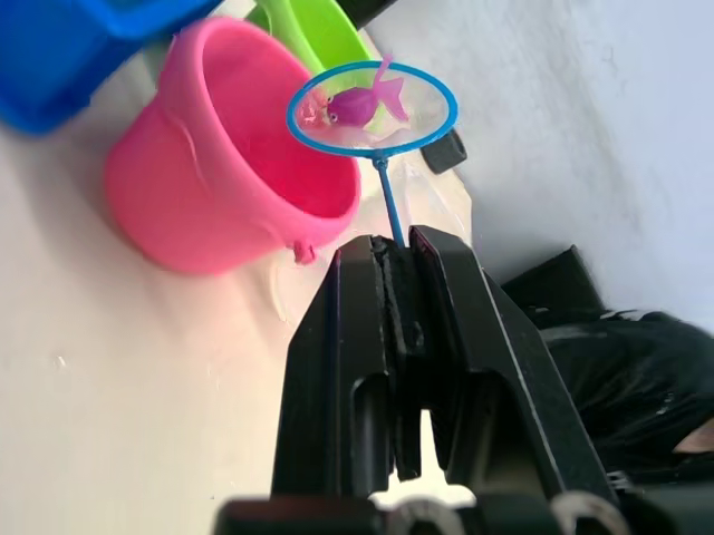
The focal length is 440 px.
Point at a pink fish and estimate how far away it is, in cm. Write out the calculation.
Position in the image: (353, 106)
Edge pixels: (326, 99), (400, 88)
Span in the image = √((400 - 326)² + (99 - 88)²) = 75 px
Physical span ≈ 3.3 cm
Distance = focal length × physical span / span in the image = 440 × 3.3 / 75 = 19.4 cm
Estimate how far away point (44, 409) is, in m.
0.168
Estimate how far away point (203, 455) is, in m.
0.214
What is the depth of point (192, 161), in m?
0.183
